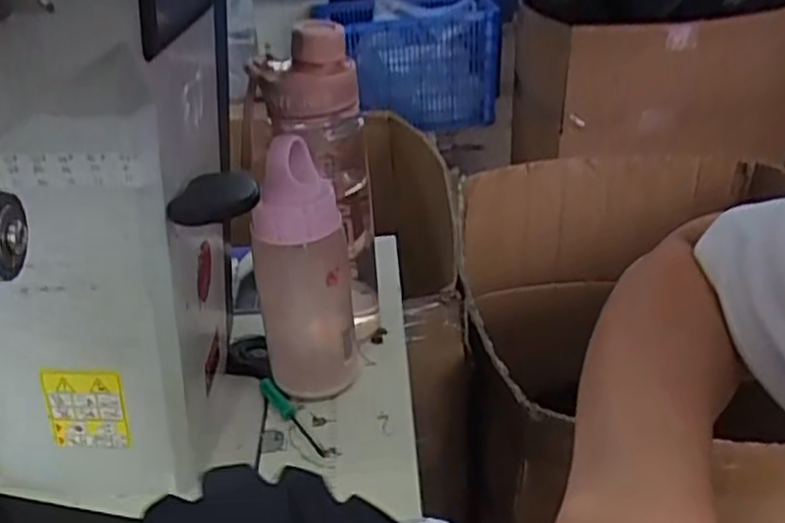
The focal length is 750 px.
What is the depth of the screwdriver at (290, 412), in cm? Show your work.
Edges: (260, 380), (328, 456)
Real size across the view ~ 7.8 cm
Size in pixels = sqrt((328 - 260)**2 + (456 - 380)**2) = 102 px
Depth = focal length * real size / size in pixels = 750 * 7.8 / 102 = 57.4 cm
